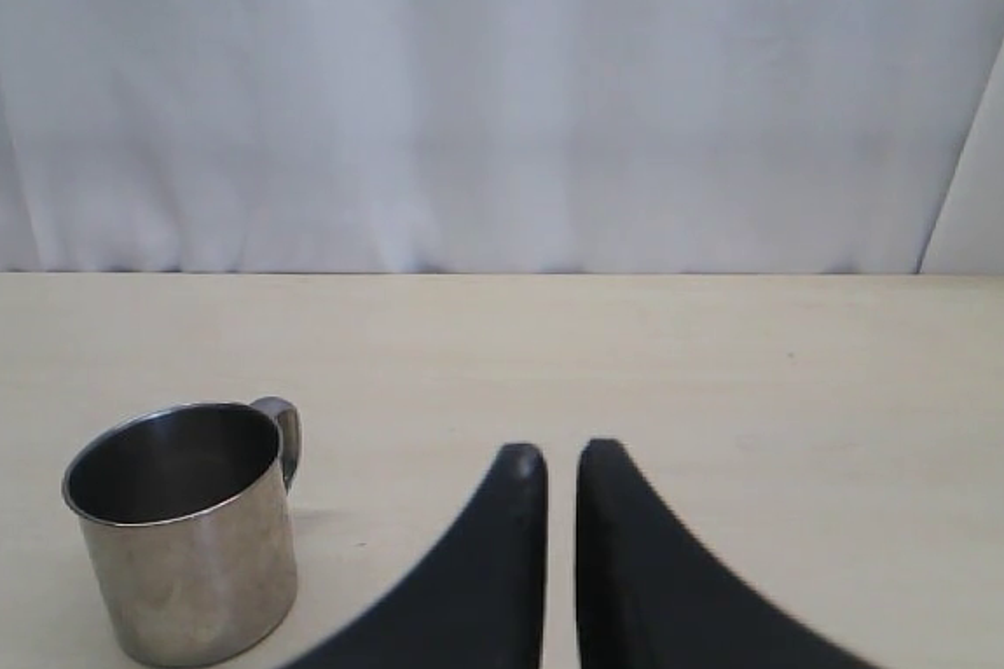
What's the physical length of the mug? 0.110 m.
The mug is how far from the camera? 0.403 m.
